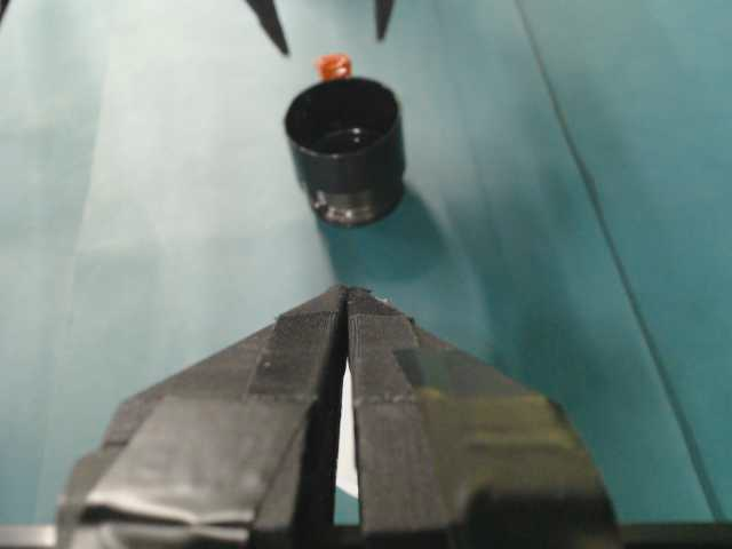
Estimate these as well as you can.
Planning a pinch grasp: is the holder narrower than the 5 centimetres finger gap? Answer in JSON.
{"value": false}
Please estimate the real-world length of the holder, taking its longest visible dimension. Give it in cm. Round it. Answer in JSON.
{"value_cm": 9}
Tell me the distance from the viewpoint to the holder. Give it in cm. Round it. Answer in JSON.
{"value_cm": 48}
